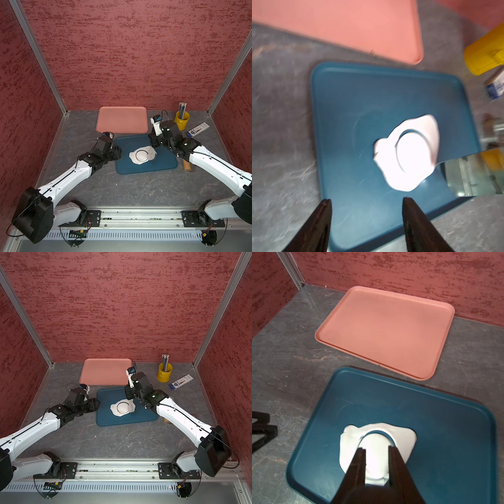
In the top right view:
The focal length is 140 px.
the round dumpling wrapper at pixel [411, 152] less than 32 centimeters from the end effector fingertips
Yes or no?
yes
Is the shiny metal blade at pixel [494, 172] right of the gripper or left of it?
right
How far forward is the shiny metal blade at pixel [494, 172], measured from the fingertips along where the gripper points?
9.5 centimeters
